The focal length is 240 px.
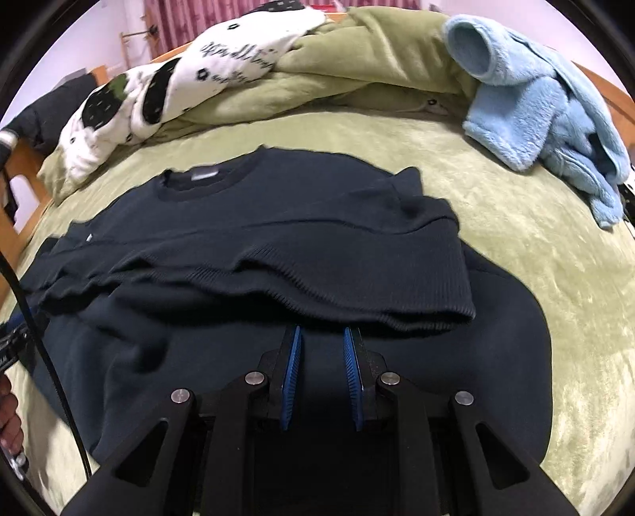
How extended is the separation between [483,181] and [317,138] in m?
0.24

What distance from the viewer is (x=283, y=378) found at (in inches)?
3.15

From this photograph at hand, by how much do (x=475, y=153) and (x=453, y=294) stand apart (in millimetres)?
308

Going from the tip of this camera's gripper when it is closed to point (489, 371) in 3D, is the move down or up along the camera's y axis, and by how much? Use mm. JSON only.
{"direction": "down", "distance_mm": 18}

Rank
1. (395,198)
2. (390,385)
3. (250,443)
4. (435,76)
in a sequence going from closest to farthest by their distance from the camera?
(250,443) < (390,385) < (395,198) < (435,76)

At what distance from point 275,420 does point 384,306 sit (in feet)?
0.23

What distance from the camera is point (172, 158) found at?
350 millimetres

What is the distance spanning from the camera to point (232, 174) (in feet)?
0.84

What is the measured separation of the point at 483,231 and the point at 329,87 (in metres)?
0.36

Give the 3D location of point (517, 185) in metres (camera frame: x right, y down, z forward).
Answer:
(0.268, -0.117, 0.242)

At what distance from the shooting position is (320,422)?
0.304 feet

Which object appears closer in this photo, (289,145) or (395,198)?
(395,198)

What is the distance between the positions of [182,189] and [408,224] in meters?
0.27

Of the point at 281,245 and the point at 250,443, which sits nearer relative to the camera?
the point at 250,443

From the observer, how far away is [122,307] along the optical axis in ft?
0.36

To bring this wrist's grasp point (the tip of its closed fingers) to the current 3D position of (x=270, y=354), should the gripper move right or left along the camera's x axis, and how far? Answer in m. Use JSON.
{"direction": "left", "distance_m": 0.023}

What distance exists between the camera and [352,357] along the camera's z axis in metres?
0.09

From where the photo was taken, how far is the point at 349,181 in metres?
0.23

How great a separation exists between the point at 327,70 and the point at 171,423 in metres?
0.47

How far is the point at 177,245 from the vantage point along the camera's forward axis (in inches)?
5.34

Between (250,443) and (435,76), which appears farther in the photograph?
(435,76)

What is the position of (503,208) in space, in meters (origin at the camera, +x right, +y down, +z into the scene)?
(0.204, -0.070, 0.214)

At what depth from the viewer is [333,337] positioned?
118mm

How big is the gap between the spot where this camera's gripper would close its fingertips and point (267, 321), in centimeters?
3.2

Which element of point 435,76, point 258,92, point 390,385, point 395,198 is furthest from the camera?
point 258,92

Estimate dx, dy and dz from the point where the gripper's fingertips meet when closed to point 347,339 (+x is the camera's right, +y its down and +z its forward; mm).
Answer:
(10, -6, -23)

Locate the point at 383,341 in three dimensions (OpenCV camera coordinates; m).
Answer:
(0.031, 0.036, 0.118)
